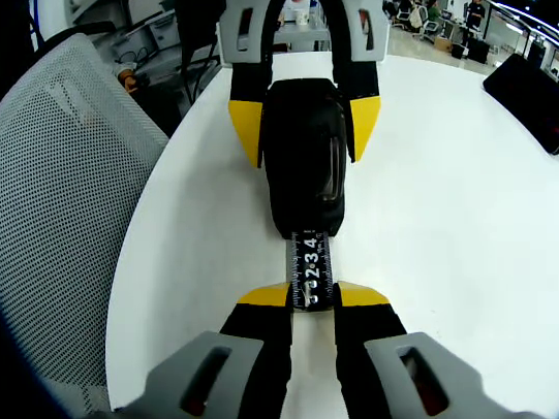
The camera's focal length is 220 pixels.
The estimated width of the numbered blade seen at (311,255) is 0.9 in.
